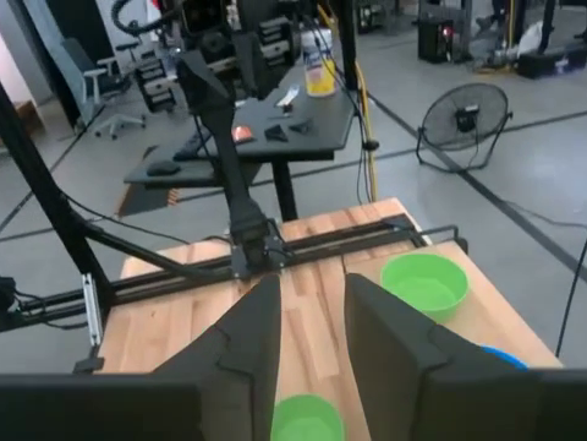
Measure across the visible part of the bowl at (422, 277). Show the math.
Real span ~ 10.8 cm
Edges: (393, 259), (460, 302)
Apparent span = sqrt((460 - 393)**2 + (302 - 259)**2) = 80 px
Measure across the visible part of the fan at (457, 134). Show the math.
Real span ~ 61.7 cm
Edges: (439, 171), (485, 83)
Apparent span = sqrt((485 - 439)**2 + (171 - 83)**2) = 99 px
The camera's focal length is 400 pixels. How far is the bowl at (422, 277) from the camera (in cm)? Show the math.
Depth = focal length * real span / apparent span = 400 * 10.8 / 80 = 54.0 cm
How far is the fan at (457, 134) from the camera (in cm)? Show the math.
Depth = focal length * real span / apparent span = 400 * 61.7 / 99 = 249.3 cm
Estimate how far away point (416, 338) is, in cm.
6.9
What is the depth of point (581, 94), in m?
3.299
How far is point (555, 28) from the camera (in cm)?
429.4
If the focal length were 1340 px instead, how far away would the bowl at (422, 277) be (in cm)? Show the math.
Depth = focal length * real span / apparent span = 1340 * 10.8 / 80 = 180.9 cm
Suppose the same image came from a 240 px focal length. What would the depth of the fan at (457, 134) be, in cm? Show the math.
Depth = focal length * real span / apparent span = 240 * 61.7 / 99 = 149.6 cm
